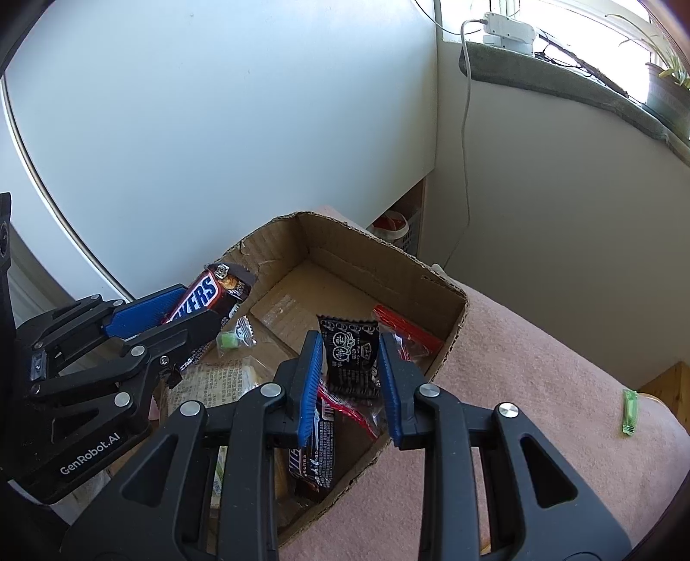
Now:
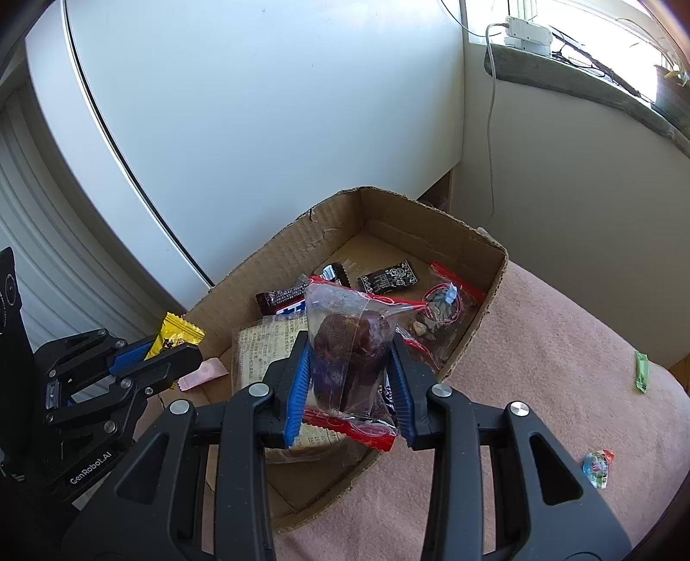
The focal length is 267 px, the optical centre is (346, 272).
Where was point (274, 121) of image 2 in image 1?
[205, 139]
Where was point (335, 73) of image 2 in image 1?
[279, 78]
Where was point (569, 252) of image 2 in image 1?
[551, 264]
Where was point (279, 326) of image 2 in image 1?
[201, 379]
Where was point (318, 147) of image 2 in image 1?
[260, 164]
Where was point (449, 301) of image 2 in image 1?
hidden
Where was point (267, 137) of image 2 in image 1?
[197, 157]
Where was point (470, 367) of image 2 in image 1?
hidden
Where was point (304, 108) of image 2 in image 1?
[241, 122]
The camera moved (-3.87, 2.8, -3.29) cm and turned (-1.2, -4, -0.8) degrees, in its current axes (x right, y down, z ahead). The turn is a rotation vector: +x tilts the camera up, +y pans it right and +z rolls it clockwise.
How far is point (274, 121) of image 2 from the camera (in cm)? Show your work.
In image 1: (205, 139)
Lens distortion: too large to triangulate
Depth ≈ 23.4 cm
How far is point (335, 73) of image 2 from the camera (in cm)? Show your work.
In image 1: (279, 78)
Lens distortion: too large to triangulate
Depth ≈ 24.7 cm
